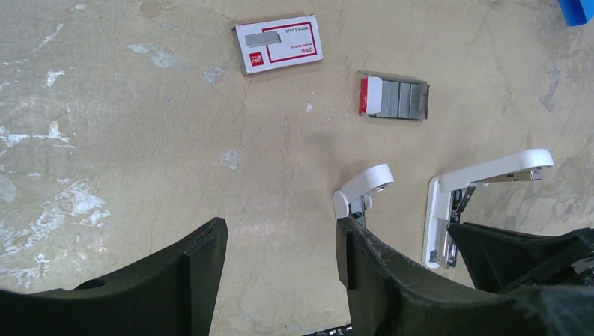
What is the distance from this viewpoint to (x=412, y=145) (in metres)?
0.34

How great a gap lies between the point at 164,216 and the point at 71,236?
65 mm

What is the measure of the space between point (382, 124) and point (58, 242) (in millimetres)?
292

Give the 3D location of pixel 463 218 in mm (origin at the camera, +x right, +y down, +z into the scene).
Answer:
(200, 61, 382)

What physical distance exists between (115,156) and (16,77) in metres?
0.08

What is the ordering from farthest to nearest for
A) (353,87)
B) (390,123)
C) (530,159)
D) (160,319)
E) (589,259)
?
(390,123), (353,87), (530,159), (589,259), (160,319)

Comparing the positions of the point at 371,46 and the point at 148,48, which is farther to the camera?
the point at 371,46

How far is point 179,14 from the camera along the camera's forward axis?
0.24 metres

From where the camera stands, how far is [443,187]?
34.6 centimetres

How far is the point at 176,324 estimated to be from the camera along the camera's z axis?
3.34 inches

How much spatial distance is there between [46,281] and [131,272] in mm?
216

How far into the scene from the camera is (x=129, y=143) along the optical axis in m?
0.24

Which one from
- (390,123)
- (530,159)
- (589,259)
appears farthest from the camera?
(390,123)

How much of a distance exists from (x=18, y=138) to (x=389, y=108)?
0.981ft

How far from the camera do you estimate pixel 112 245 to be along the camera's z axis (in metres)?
0.25

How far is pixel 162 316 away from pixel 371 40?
0.976 feet

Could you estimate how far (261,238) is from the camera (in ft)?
0.96

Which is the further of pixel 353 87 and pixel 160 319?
pixel 353 87

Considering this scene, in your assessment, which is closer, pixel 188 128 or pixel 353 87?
pixel 188 128

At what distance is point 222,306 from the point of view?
0.937ft

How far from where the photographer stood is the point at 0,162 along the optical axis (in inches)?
8.53

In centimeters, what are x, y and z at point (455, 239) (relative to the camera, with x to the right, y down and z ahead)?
(16.1, 7.2, 32.2)

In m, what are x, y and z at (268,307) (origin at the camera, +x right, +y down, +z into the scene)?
(-0.027, 0.132, 0.302)
